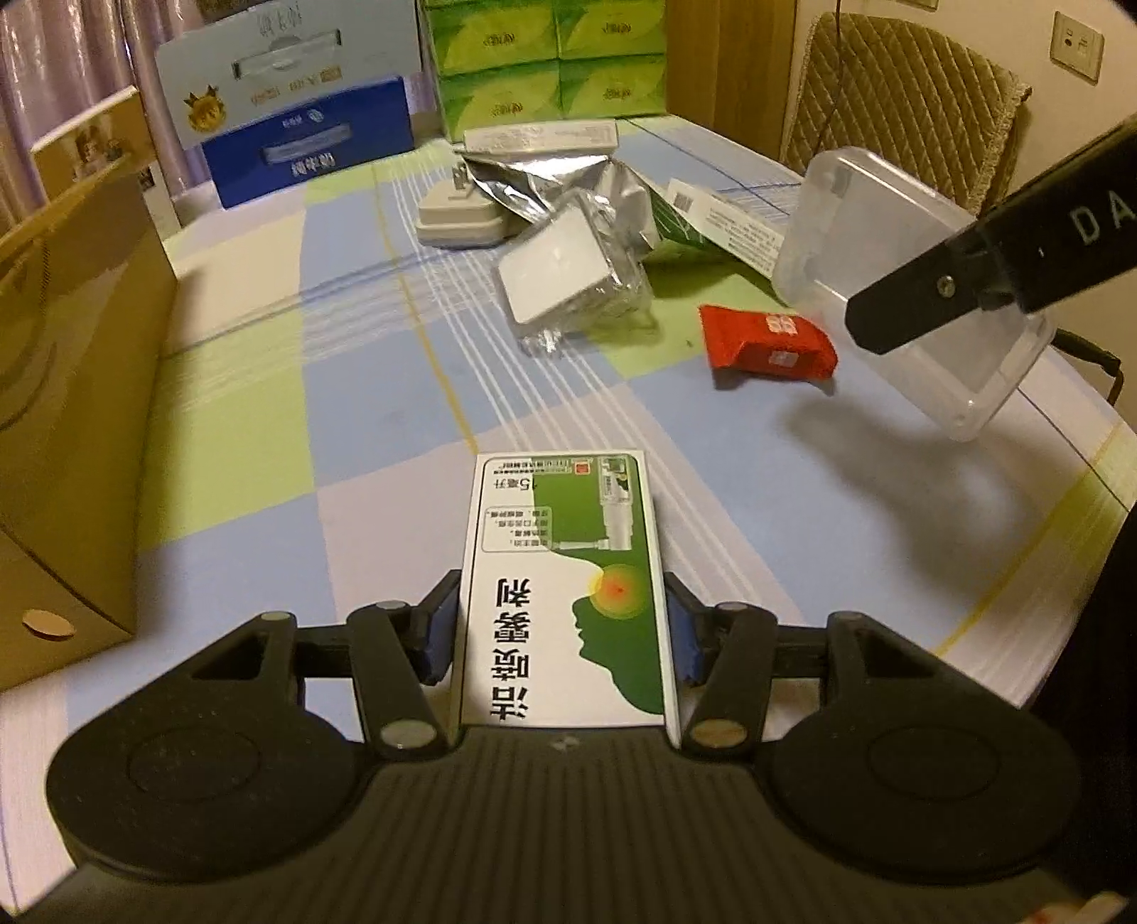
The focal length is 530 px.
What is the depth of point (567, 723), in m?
0.110
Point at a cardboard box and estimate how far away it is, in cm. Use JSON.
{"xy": [562, 640], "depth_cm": 12.4}
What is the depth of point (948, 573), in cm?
16.4
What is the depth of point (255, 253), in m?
0.369
